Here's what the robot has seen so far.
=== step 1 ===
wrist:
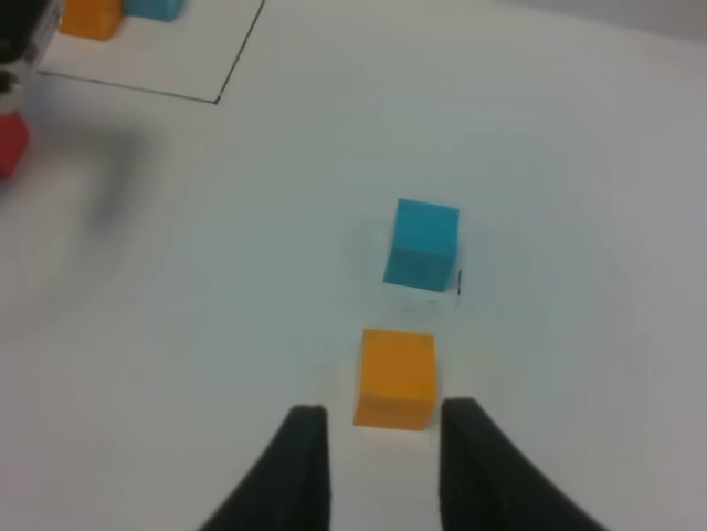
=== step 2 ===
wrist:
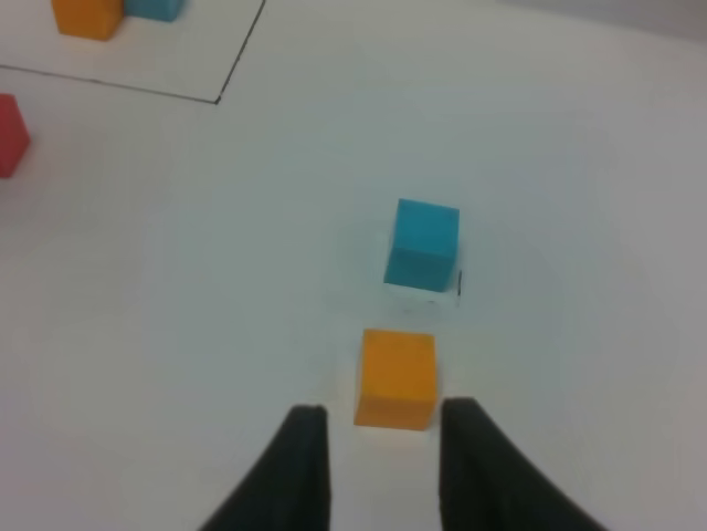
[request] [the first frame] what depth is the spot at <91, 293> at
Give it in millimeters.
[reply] 408 millimeters
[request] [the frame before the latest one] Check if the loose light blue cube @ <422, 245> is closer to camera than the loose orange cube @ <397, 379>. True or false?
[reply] false
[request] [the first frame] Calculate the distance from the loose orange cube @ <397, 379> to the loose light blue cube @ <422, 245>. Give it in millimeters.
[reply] 97 millimeters
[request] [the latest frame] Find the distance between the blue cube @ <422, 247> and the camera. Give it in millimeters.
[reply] 410 millimeters
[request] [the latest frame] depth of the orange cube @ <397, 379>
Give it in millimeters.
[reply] 350 millimeters
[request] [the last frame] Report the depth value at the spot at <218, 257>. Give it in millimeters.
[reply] 437 millimeters
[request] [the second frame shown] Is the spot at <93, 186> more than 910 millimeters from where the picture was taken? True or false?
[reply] false
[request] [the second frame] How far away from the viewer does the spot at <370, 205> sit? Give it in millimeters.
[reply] 483 millimeters
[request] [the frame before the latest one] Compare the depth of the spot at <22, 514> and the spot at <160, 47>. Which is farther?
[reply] the spot at <160, 47>
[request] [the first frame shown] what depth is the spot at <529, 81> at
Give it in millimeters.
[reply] 602 millimeters
